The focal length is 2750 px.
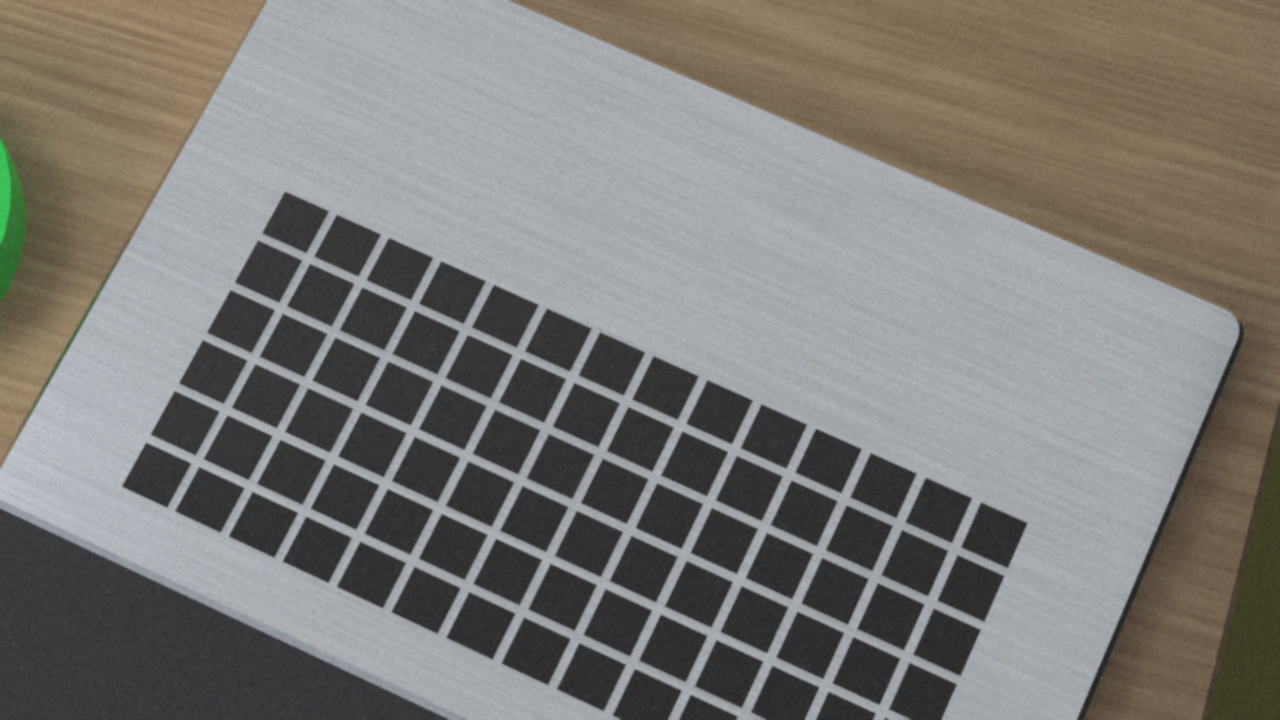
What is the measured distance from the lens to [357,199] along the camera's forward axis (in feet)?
2.956

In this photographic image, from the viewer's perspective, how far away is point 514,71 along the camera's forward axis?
917mm

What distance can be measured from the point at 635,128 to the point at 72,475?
0.214 meters

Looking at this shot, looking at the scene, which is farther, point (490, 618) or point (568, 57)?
point (568, 57)

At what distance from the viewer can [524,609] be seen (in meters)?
0.857

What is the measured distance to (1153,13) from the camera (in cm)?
93.9

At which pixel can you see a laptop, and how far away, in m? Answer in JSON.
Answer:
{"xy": [580, 410], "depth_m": 0.877}

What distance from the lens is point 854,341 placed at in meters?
0.887

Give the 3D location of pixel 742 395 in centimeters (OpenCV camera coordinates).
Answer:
(3.3, 1.1, 88.1)

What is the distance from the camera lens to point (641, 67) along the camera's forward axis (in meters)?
0.918

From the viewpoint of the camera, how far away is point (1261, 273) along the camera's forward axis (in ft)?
2.981

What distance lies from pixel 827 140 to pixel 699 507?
0.133 metres

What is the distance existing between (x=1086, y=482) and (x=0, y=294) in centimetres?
35.6

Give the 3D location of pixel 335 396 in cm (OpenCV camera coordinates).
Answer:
(-9.7, 1.2, 87.9)

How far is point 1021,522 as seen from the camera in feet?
2.843

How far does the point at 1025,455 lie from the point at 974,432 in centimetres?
1.8

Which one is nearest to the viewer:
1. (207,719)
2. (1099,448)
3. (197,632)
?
(207,719)

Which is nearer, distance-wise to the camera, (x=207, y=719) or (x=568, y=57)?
(x=207, y=719)
